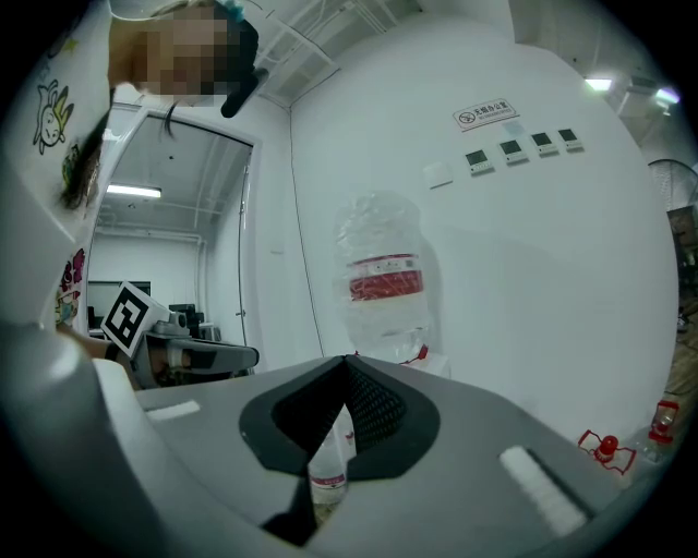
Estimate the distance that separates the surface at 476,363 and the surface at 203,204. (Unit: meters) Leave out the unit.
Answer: 4.252
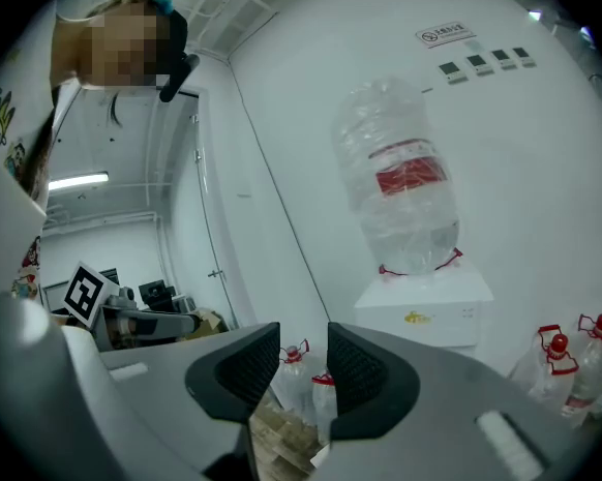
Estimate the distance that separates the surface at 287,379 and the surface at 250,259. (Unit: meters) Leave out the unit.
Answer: 0.670
